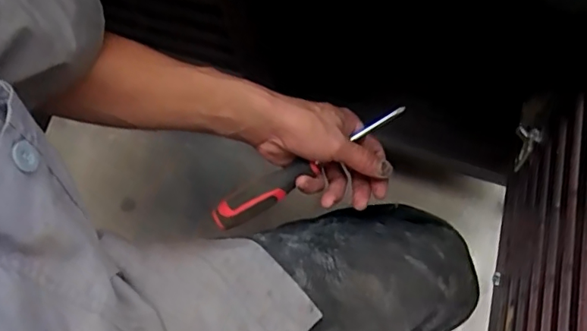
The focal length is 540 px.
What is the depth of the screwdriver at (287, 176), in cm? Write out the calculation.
Opposite edges: (215, 221), (406, 107)
Real size parallel to the image plane ≈ 21.1 cm
Size in the image = √((406 - 215)² + (221 - 107)²) = 222 px
Distance = focal length × real size / size in the image = 540 × 21.1 / 222 = 51.3 cm
